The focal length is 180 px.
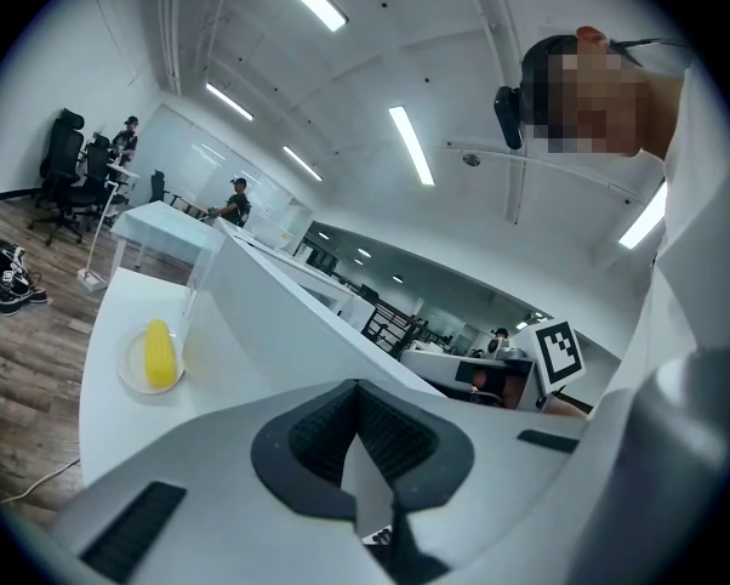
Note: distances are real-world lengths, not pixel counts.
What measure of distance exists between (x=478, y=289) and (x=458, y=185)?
2.617 meters

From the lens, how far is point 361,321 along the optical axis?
55.4 cm

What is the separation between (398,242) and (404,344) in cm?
210.0

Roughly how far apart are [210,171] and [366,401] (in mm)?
5586

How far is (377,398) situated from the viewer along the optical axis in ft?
0.282

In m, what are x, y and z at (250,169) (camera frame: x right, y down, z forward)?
(-2.964, -3.243, 3.735)

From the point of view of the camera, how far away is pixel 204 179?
302.5cm

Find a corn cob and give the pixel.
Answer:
(158, 353)

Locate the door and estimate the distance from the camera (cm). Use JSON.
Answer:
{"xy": [290, 319], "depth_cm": 14.2}

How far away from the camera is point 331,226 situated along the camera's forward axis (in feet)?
16.450

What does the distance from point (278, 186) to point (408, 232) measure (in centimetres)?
387.3

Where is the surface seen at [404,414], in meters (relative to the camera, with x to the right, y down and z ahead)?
(0.017, 0.052, 0.069)

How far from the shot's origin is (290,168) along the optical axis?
176.09 inches

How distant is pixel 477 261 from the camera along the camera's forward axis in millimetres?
2934

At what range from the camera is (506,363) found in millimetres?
159

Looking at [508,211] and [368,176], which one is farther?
[368,176]

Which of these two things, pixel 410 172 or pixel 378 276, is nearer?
pixel 410 172

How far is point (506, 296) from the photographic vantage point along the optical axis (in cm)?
266.8

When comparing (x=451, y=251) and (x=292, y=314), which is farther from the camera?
(x=451, y=251)
